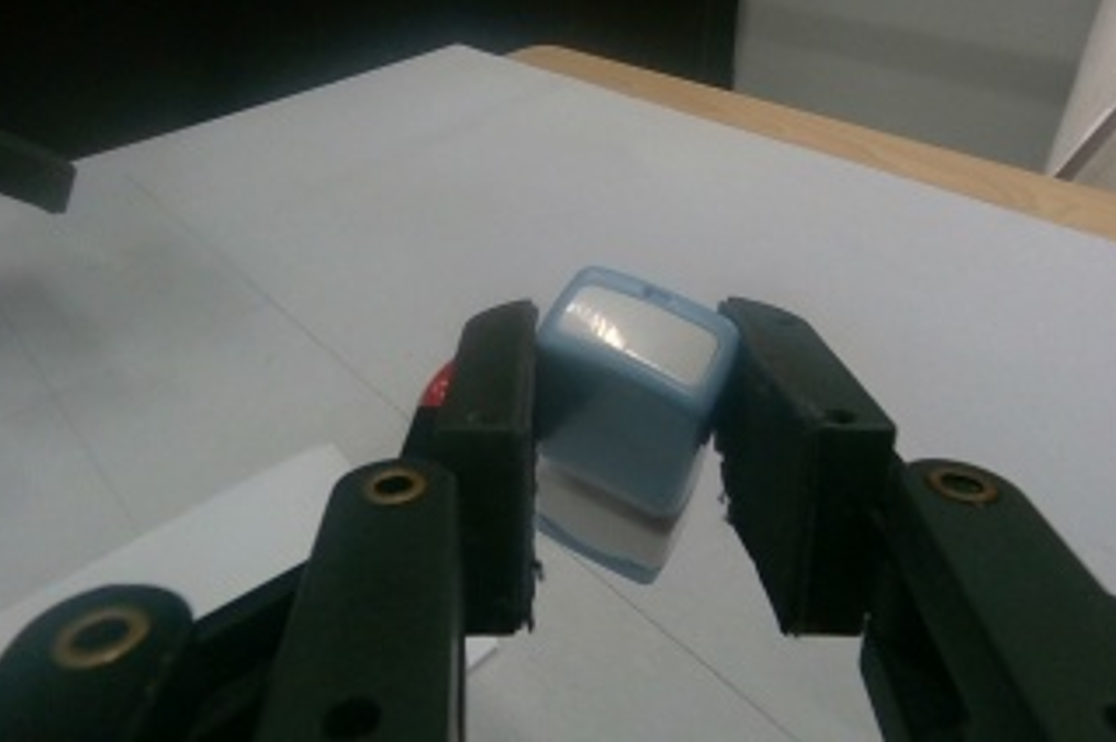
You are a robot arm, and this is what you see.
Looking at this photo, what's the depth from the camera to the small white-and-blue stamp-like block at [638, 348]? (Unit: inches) 3.5 inches
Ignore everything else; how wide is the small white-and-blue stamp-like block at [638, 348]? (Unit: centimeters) 2.1 centimeters
